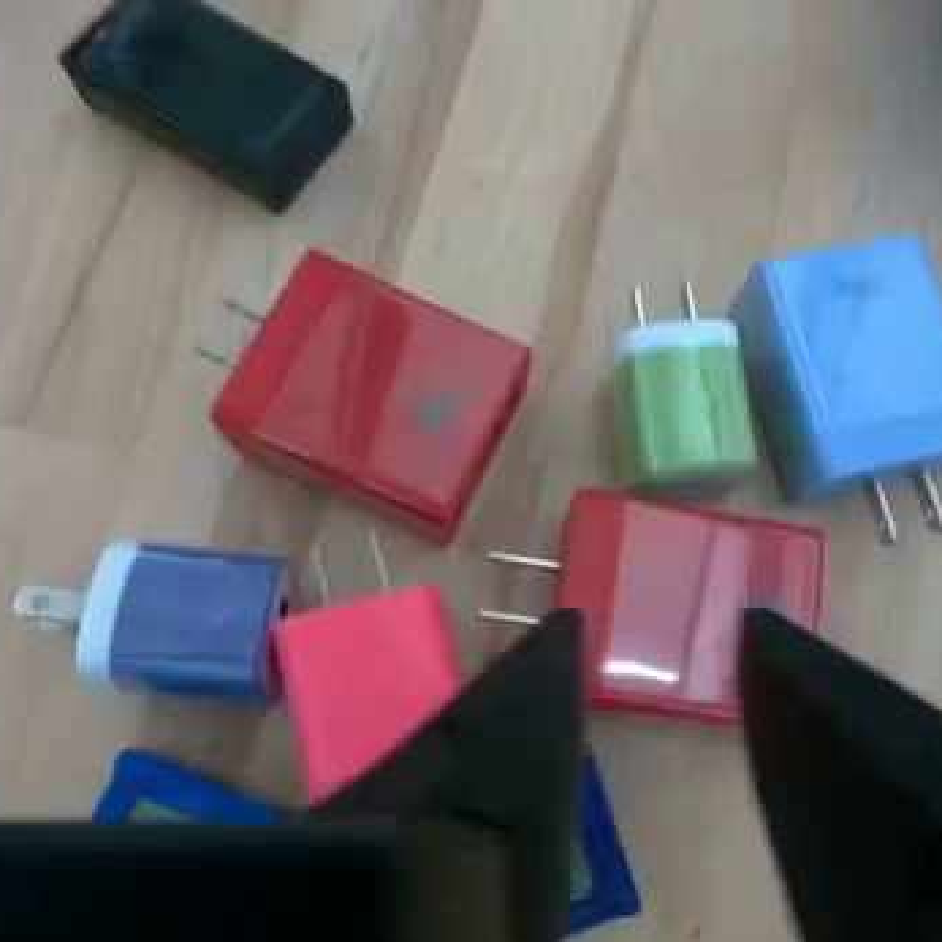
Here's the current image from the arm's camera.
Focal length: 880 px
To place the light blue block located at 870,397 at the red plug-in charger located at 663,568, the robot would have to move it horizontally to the left in the image.
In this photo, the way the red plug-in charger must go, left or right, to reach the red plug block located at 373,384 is left.
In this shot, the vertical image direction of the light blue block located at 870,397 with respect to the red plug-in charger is up.
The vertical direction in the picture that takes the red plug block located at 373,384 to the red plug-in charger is down.
